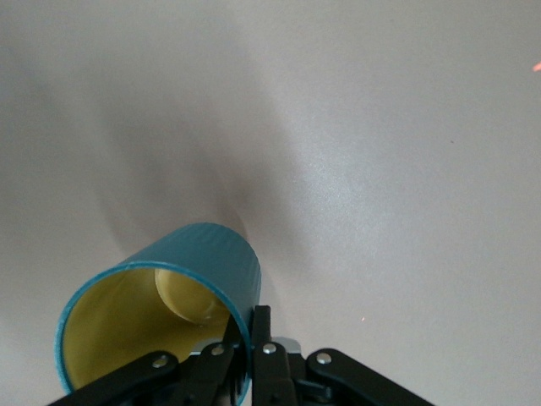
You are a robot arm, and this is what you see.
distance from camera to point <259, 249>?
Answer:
roughly 25.4 centimeters
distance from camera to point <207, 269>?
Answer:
roughly 13.3 centimeters
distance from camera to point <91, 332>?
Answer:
roughly 14.2 centimeters
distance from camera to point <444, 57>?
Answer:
roughly 23.1 centimeters
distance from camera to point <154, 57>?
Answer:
roughly 23.5 centimeters
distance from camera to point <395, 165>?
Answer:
roughly 24.3 centimeters
